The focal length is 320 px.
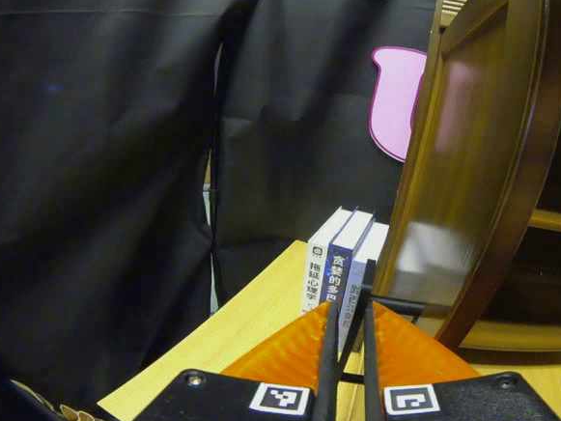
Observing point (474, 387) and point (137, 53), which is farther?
point (137, 53)

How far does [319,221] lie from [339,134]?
0.855ft

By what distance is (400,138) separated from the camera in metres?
0.609

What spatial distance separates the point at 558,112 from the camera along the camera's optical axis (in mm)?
73

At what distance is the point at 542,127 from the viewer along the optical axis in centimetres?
7.9

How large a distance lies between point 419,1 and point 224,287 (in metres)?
0.993

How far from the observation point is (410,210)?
1.052ft

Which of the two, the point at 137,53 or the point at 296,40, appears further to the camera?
the point at 296,40

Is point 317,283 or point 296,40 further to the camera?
point 296,40

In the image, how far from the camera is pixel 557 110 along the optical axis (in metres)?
0.073

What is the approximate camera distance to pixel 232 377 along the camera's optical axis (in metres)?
0.081

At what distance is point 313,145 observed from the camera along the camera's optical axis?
0.697 metres

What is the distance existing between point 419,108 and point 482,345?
1.411 feet

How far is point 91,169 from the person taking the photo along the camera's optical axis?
0.427 metres

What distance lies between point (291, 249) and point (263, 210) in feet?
0.483

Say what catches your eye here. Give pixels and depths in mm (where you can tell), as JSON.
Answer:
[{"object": "small dark handle", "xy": [396, 304]}, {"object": "pale wooden table", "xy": [241, 333], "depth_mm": 524}]

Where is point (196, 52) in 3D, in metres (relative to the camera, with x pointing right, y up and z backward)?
(-0.164, 0.298, -0.463)

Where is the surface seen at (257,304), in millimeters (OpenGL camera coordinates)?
(-55, -218, -608)
